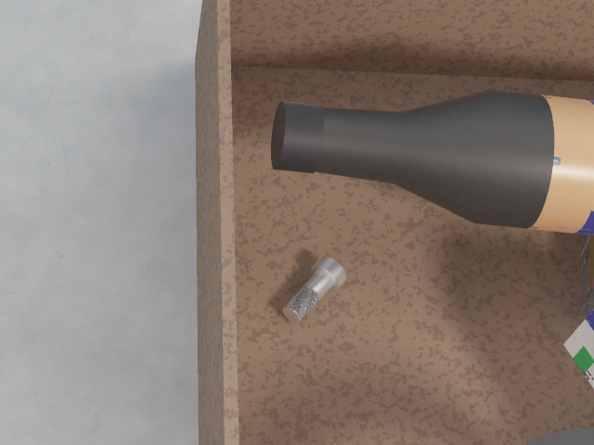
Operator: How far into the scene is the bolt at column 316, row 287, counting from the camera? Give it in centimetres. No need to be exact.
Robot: ~92 cm
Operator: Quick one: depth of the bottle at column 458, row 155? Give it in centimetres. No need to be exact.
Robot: ~87 cm
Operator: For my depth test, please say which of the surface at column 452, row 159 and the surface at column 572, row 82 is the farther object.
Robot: the surface at column 572, row 82
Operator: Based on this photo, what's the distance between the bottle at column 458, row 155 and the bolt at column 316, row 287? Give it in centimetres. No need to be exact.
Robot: ~10 cm
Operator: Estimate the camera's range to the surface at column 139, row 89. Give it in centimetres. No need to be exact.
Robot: ~98 cm
